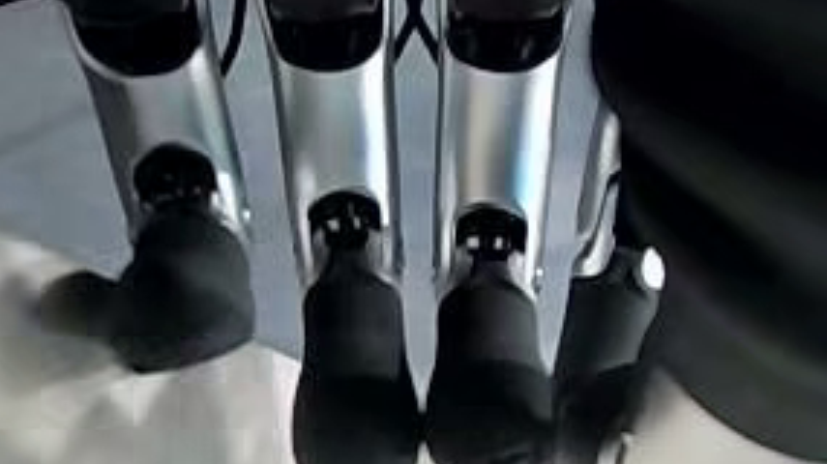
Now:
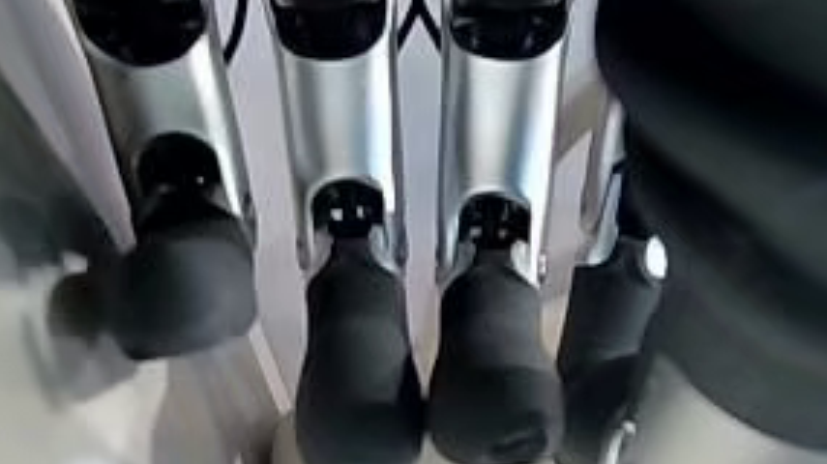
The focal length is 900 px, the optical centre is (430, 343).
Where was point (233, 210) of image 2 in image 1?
on the gripper
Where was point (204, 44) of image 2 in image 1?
on the gripper
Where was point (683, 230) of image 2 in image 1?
on the gripper
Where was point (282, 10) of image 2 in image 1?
on the gripper
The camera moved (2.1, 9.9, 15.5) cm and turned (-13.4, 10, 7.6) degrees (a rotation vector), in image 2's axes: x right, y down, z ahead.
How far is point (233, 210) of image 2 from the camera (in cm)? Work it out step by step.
Match in image 1: it moves with the camera, so can't triangulate
Estimated depth ≈ 12.5 cm
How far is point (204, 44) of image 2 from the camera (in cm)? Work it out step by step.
Match in image 1: it moves with the camera, so can't triangulate
Estimated depth ≈ 11.3 cm
